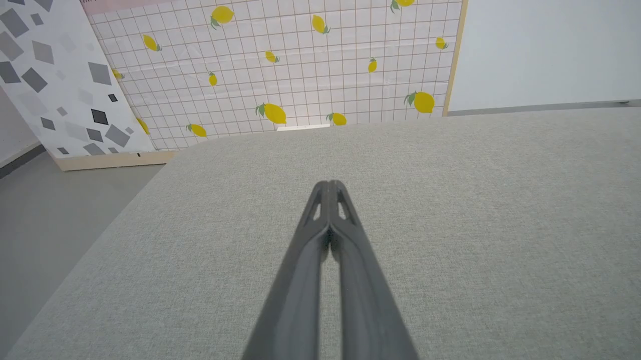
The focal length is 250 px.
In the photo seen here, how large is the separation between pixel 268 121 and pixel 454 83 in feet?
2.714

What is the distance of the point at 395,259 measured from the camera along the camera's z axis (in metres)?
0.227

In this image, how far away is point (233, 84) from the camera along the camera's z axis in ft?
2.960

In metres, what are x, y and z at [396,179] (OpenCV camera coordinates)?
(0.097, 0.011, 0.313)

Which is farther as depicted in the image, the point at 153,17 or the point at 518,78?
the point at 518,78

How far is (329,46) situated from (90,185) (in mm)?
1190

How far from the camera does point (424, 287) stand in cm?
20.5

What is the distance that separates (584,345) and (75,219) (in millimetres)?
1346

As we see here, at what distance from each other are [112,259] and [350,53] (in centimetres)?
83.6

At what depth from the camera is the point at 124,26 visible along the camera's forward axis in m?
0.786

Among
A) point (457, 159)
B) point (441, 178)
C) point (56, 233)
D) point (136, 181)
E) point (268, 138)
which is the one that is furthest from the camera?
point (136, 181)

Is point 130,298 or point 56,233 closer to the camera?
point 130,298

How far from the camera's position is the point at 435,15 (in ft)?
2.534

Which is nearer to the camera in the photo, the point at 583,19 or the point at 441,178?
the point at 441,178

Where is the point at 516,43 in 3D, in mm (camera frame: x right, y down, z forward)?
(807, -528, 978)

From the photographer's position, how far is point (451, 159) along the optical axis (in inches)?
13.23

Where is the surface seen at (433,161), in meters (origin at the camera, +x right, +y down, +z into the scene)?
(0.157, -0.014, 0.338)

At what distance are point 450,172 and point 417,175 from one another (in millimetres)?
43

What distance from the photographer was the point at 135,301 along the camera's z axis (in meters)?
0.224

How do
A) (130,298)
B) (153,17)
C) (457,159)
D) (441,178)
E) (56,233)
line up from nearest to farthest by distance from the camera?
(130,298) → (441,178) → (457,159) → (153,17) → (56,233)

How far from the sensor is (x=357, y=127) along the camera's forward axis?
46.9 centimetres

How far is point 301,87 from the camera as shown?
90.9cm

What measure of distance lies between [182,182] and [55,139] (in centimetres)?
118.4
